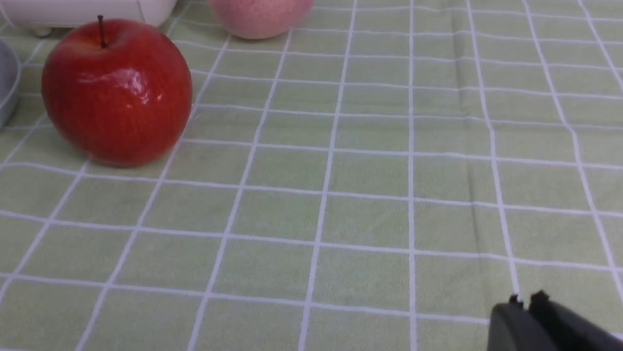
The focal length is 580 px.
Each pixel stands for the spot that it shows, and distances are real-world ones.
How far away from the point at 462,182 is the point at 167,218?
0.165 metres

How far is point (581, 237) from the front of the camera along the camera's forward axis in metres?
0.294

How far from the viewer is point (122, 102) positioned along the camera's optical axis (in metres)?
0.300

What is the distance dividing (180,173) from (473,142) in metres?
0.177

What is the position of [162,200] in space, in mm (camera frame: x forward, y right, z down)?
(319, -83, 14)

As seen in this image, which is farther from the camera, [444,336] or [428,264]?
[428,264]

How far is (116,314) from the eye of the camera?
10.26 inches

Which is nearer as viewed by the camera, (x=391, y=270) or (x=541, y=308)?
(x=541, y=308)

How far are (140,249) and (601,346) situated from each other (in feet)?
0.789

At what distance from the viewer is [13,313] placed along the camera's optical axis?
261mm

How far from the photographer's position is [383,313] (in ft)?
0.852

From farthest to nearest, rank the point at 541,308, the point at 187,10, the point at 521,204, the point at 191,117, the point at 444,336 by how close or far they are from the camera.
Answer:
the point at 187,10 → the point at 191,117 → the point at 521,204 → the point at 444,336 → the point at 541,308

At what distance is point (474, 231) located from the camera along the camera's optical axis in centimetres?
29.8

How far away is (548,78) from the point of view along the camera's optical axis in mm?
408

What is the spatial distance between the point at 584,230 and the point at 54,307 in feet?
0.861

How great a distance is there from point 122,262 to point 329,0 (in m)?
0.319

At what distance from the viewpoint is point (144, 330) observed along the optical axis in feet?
0.834

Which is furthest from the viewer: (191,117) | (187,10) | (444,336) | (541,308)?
(187,10)

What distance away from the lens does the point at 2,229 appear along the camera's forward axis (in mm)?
302

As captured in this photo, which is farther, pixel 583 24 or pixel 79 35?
pixel 583 24

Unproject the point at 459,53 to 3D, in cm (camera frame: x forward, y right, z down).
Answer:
(43.7, 11.0, -9.1)

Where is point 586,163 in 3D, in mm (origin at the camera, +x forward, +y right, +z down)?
(337, 158, -7)

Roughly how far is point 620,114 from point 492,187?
0.117 metres
